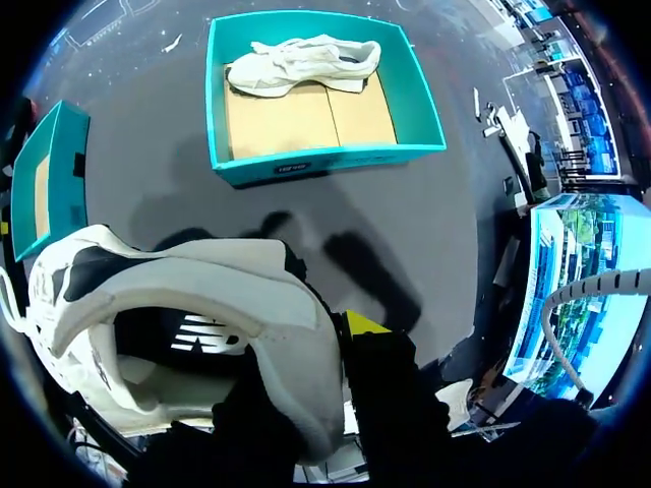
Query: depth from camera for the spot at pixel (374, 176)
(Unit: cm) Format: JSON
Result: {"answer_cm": 44}
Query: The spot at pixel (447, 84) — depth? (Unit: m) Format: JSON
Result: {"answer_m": 0.49}
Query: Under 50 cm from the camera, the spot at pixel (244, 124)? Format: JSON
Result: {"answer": true}
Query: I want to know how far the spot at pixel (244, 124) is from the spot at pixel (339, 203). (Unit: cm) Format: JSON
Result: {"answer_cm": 24}
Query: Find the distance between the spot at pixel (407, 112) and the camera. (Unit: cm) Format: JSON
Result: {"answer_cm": 38}
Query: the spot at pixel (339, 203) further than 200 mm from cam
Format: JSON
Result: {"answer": true}
